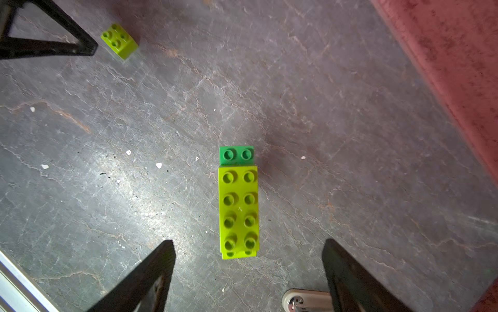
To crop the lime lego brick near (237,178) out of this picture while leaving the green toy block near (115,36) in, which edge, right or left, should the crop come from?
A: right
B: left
A
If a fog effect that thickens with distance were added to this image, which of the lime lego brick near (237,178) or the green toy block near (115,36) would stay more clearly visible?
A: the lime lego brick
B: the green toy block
A
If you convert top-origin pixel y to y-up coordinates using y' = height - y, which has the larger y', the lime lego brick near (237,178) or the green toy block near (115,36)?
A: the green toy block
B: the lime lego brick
A
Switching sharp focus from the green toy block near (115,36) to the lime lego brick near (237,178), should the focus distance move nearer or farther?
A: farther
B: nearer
B
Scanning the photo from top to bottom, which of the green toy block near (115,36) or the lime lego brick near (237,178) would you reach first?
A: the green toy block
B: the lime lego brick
A
